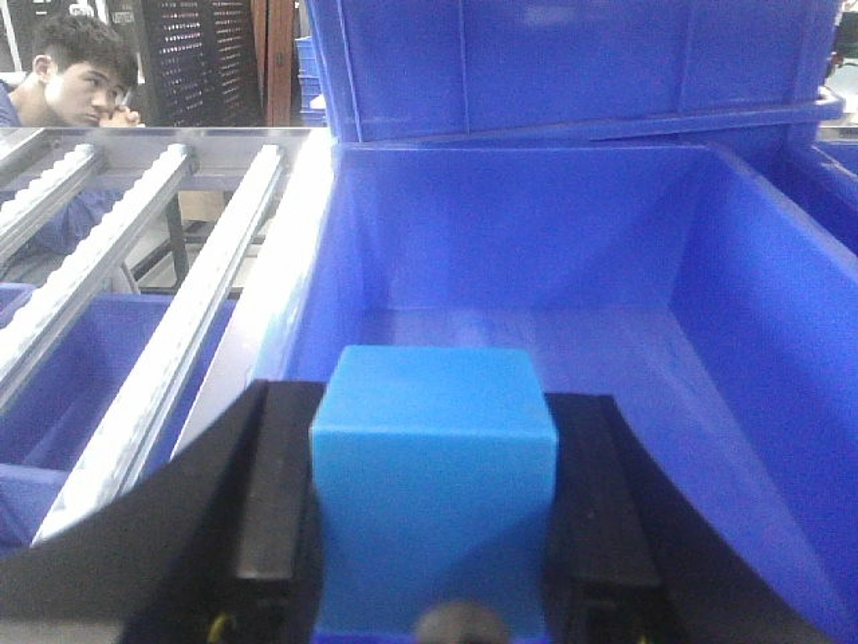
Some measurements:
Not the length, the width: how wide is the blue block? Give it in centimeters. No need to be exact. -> 3
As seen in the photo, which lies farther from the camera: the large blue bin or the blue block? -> large blue bin
